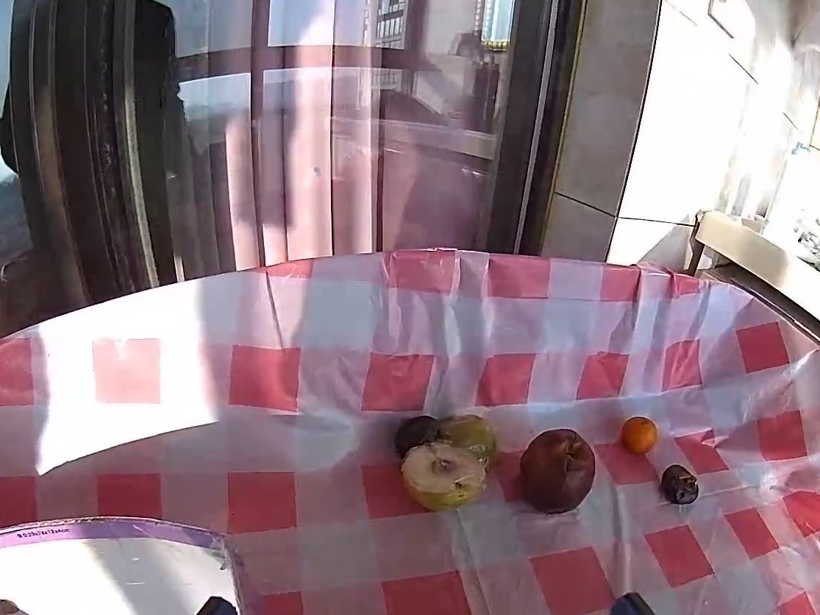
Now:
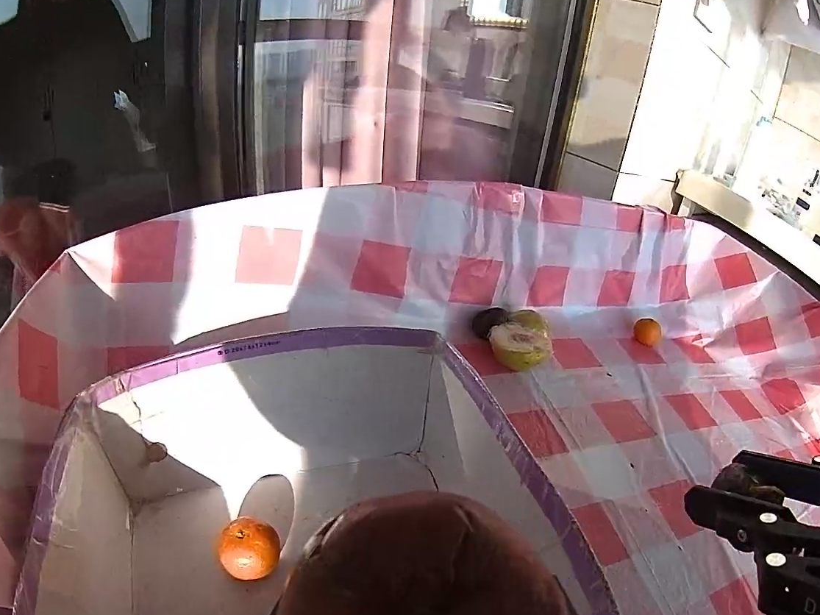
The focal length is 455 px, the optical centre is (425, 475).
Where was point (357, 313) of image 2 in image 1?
[241, 433]
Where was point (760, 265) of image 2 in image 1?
[794, 340]
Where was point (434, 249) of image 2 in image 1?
[333, 347]
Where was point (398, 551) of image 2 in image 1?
moved
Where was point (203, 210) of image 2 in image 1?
[56, 322]
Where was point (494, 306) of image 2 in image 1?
[424, 413]
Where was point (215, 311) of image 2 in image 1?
[79, 437]
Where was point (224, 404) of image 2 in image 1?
[45, 579]
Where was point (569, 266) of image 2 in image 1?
[534, 352]
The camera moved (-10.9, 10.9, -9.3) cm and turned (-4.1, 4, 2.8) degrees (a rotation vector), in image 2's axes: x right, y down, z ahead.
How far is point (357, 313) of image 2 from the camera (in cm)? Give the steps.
In image 1: (241, 433)
Lens distortion: too large to triangulate
Depth ≈ 42.7 cm
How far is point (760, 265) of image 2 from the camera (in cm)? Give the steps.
In image 1: (794, 340)
Lens distortion: too large to triangulate
Depth ≈ 47.1 cm
